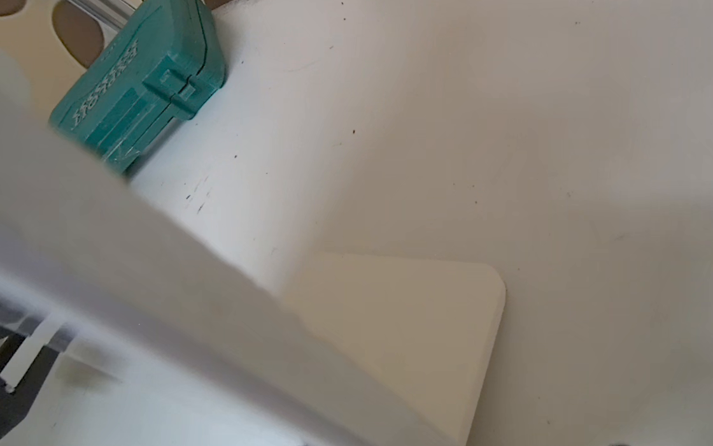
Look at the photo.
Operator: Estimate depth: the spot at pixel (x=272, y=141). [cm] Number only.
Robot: 38.0
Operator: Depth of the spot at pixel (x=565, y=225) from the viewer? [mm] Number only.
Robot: 185
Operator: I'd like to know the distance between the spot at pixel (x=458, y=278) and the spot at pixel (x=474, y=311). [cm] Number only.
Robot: 2.0
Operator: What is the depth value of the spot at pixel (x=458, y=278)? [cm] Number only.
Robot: 21.0
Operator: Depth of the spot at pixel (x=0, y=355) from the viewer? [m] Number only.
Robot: 0.393
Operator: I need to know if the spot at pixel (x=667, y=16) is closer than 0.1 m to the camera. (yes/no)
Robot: no
